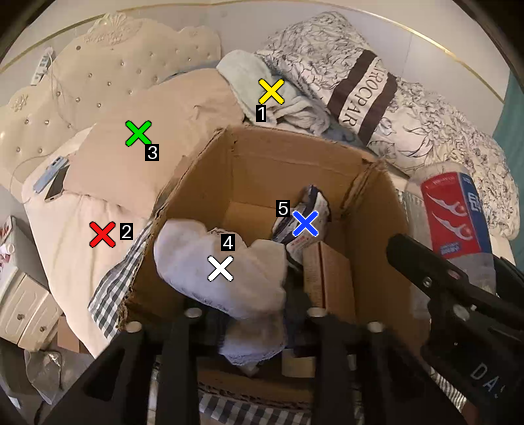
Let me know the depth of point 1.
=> about 49.2cm
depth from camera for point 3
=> about 31.7cm
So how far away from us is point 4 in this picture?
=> about 8.0cm
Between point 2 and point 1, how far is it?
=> about 55.4cm
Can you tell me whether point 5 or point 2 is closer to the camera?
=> point 5
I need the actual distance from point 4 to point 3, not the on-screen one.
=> about 37.3cm
